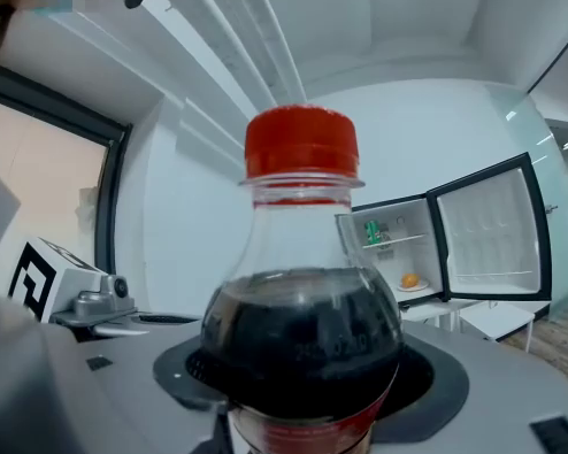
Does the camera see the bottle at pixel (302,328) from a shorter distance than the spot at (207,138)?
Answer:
Yep
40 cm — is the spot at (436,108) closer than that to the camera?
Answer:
Nope
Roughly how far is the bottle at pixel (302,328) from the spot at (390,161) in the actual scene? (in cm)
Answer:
Approx. 138.0 cm
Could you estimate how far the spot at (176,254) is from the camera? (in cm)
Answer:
Approx. 64.5 cm
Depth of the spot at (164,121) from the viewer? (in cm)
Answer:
Approx. 59.2 cm
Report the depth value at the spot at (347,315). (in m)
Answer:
Approx. 0.059 m
